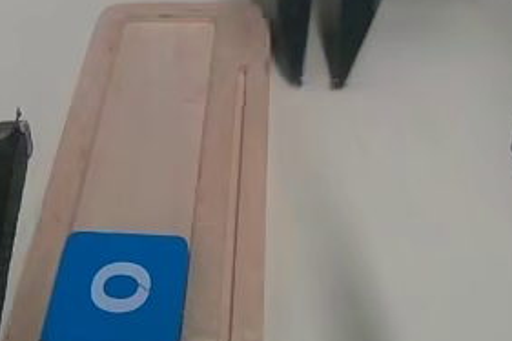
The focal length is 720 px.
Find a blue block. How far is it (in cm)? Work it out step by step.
Position in the image: (117, 296)
Edge pixels: (54, 291), (184, 302)
Size in pixels = √((184 - 54)² + (302 - 291)²) = 130 px
Real size ≈ 2.9 cm
Depth = focal length × real size / size in pixels = 720 × 2.9 / 130 = 16.1 cm
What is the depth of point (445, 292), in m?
0.17
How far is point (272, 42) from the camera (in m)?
0.23
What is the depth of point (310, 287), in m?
0.17
